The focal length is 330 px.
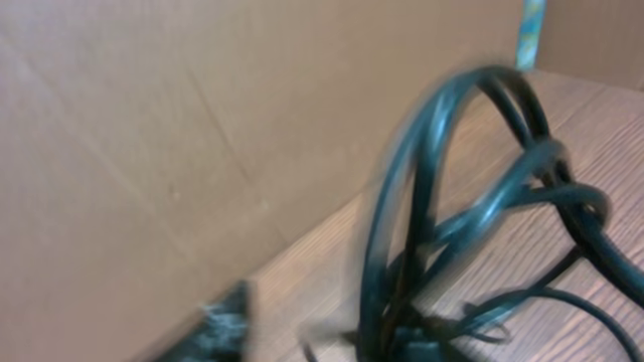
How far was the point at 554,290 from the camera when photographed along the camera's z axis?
0.439 metres

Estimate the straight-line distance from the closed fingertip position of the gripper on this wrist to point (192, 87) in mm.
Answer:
379

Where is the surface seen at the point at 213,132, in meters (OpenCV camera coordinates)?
(-0.149, -0.067, 0.446)

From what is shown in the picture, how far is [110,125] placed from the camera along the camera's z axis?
37.4 centimetres

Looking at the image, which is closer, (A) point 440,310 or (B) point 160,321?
(A) point 440,310

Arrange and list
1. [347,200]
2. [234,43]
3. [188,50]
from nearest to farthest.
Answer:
[188,50] < [234,43] < [347,200]

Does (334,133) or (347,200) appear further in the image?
(347,200)

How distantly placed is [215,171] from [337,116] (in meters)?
0.216

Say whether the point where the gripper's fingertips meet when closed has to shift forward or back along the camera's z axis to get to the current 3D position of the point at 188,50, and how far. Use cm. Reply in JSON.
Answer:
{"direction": "forward", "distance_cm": 28.7}

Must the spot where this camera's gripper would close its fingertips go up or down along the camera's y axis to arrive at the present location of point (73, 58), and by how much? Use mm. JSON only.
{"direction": "up", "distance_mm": 158}

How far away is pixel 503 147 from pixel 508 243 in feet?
0.749

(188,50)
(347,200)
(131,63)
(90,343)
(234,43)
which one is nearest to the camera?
(131,63)

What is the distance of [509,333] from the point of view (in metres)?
0.418

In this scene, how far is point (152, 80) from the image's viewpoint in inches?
14.81

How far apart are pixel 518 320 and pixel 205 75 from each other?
1.678 ft

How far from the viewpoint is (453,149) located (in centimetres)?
67.8

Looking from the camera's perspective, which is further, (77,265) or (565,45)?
(565,45)

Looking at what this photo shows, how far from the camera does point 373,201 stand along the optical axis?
63.6 cm

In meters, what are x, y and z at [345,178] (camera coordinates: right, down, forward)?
(0.043, -0.006, 0.626)

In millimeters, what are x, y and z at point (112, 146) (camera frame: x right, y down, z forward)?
(-250, -42, 384)

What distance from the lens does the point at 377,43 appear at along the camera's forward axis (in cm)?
52.3

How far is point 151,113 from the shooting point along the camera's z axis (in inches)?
15.43

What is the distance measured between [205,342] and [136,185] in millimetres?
423

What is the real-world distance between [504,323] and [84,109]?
57.1 centimetres

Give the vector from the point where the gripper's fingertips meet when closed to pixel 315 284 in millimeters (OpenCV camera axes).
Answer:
(-12, 137, 449)

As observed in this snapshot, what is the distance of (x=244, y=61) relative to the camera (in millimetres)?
424

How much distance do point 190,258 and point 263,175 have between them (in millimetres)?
175
